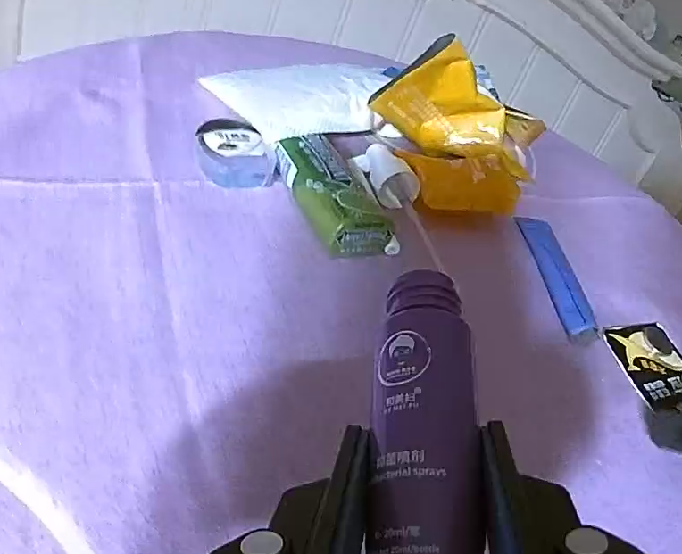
By my estimate, the white padded packet at [295, 100] is 29cm from the camera.
Of the small purple plastic spray bottle at [422, 434] and the green rectangular pack at [331, 198], the camera is farther from the green rectangular pack.
The range offset of the crumpled yellow foil bag at [438, 104] beyond point [93, 451] is 16cm.
The white padded packet at [295, 100] and the orange wrapper at [469, 176] sit about 10cm from each other.
Seen from the camera, point [512, 341] lies at a depth of 22cm.
